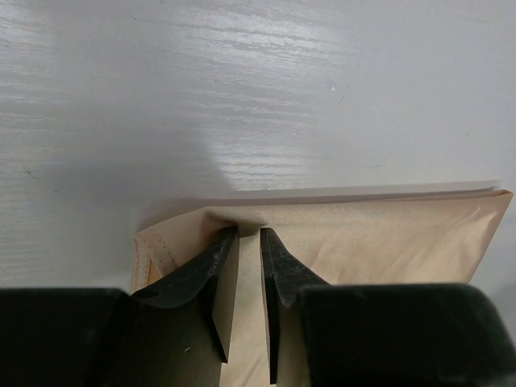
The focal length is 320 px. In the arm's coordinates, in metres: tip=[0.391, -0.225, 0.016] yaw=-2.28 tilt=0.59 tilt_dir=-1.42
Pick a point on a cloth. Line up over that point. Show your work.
Cloth: pixel (432, 238)
Spot straight below the gripper: (246, 229)
Gap right in the image ≈ 0.136 m
Gap up in the image ≈ -0.042 m
Image right, in the arm's axes = (cos(yaw), sin(yaw)) = (cos(-2.28), sin(-2.28)) = (-0.651, -0.759)
Image up, in the arm's axes = (-sin(yaw), cos(yaw)) = (0.759, -0.651)
Move = gap right × image right + gap up × image up = 0.136 × (-0.651, -0.759) + (-0.042) × (0.759, -0.651) = (-0.120, -0.076) m
New position = tip + move = (0.391, -0.225) + (-0.120, -0.076) = (0.271, -0.301) m
Length of the move = √((-0.120)² + (-0.076)²) = 0.142 m
Already lined up (within 0.02 m)? 0.142 ≥ 0.02, so no
